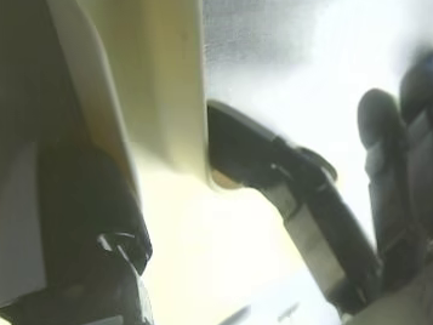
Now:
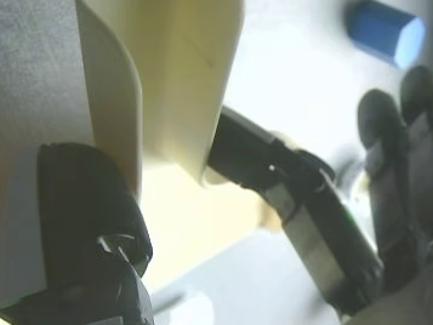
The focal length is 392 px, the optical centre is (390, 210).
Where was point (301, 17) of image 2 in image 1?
[376, 72]
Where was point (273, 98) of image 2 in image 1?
[342, 147]
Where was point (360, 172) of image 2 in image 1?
hidden
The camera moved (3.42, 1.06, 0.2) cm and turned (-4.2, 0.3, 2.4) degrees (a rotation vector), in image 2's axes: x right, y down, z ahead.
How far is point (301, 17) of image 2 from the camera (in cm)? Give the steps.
In image 1: (376, 72)
Lens distortion: small
Corrected for the turn = (376, 72) rotated by (4.2, -0.3, -2.4) degrees = (367, 40)
Disparity in x = 367 − 301 = 66 px
Pixels from centre = 367 − 390 = -23 px
Depth = (focal length × move right − pixels from centre × move ahead) / disparity = (392 × 3.42 − (-23) × 0.2) / 66 = (1340.64 − (-4.6)) / 66 = 1345.24 / 66 = 20.4 cm
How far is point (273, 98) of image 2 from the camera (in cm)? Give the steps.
In image 1: (342, 147)
Lens distortion: small
Corrected for the turn = (342, 147) rotated by (4.2, -0.3, -2.4) degrees = (336, 119)
Disparity in x = 336 − 273 = 63 px
Pixels from centre = 336 − 390 = -54 px
Depth = (focal length × move right − pixels from centre × move ahead) / disparity = (392 × 3.42 − (-54) × 0.2) / 63 = (1340.64 − (-10.8)) / 63 = 1351.44 / 63 = 21.5 cm
